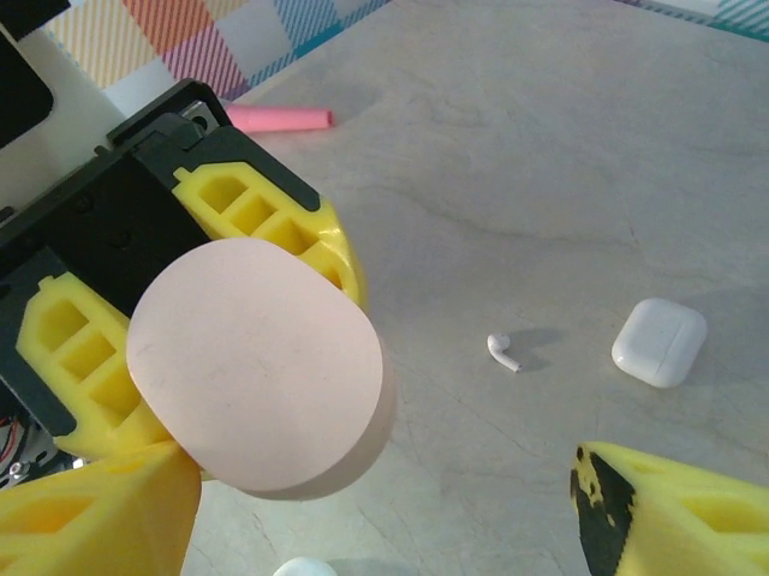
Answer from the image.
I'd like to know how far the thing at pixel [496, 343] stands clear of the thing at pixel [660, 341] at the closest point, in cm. 5.9
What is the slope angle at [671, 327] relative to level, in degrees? 3
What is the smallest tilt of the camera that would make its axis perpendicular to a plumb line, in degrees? 53
